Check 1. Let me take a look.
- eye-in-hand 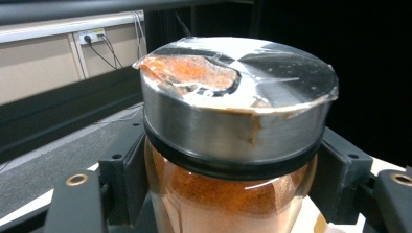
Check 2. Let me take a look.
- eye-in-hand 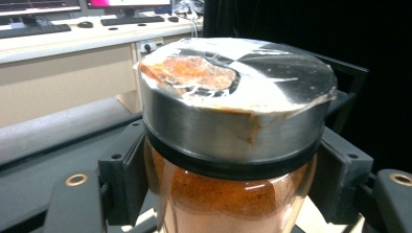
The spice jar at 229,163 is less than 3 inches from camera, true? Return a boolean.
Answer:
true
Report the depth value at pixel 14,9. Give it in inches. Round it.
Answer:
58 inches
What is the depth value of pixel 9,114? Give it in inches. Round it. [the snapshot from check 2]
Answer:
47 inches
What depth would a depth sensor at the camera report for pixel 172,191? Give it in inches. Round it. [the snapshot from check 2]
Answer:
3 inches
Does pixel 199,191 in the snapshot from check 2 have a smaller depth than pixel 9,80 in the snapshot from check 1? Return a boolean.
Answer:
true
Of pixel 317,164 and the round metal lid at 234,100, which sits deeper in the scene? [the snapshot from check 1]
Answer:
pixel 317,164
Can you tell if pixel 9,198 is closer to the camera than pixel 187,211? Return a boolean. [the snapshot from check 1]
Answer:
false
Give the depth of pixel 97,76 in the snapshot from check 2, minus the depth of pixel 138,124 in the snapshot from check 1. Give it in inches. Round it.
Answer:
52 inches
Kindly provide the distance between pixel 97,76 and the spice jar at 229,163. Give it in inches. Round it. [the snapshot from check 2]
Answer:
61 inches
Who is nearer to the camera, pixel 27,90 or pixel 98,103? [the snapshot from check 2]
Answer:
pixel 27,90
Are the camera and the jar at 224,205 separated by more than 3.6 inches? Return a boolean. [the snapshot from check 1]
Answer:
false
